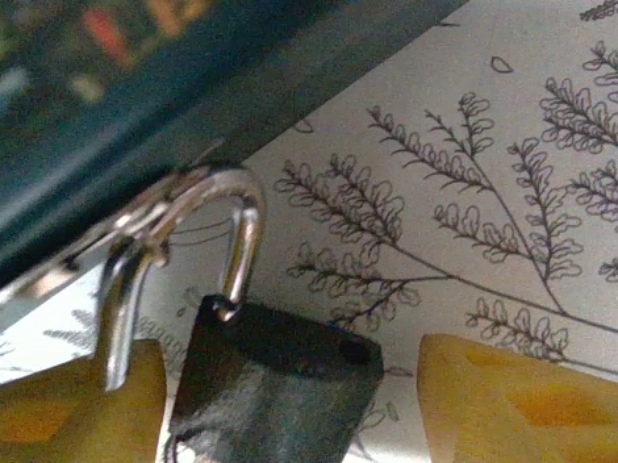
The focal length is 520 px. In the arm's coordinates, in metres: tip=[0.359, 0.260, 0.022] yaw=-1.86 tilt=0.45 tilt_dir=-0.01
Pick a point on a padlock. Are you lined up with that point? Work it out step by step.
Padlock: at (271, 403)
Spot straight below the gripper: (291, 363)
Gap right in the image ≈ -0.002 m
Gap up in the image ≈ -0.002 m
Image right, in the arm's axes = (cos(yaw), sin(yaw)) = (cos(-1.86), sin(-1.86)) = (-0.285, -0.958)
Image up, in the arm's axes = (-sin(yaw), cos(yaw)) = (0.958, -0.285)
Move = gap right × image right + gap up × image up = -0.002 × (-0.285, -0.958) + (-0.002) × (0.958, -0.285) = (-0.001, 0.002) m
Target = tip + move = (0.359, 0.260) + (-0.001, 0.002) = (0.358, 0.262) m
Distance to move = √((-0.001)² + 0.002²) = 0.002 m
Lined up (within 0.02 m)? 0.002 < 0.02, so yes
